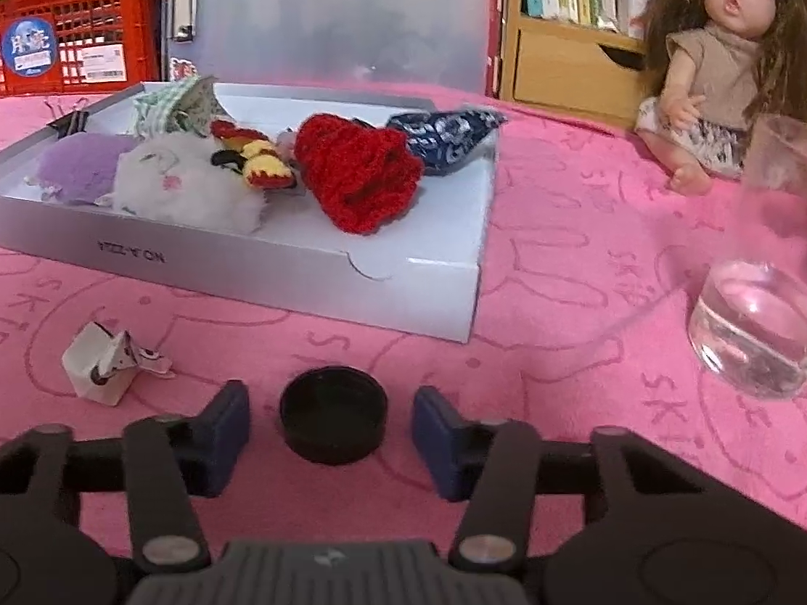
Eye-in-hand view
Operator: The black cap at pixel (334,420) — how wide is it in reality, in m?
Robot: 0.032 m
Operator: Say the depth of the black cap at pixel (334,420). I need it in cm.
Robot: 15.7 cm
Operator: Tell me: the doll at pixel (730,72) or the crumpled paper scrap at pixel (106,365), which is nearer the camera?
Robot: the crumpled paper scrap
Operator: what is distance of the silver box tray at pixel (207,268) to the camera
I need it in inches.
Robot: 8.6 in
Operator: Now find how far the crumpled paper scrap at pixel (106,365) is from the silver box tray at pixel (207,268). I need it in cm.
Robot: 6.6 cm
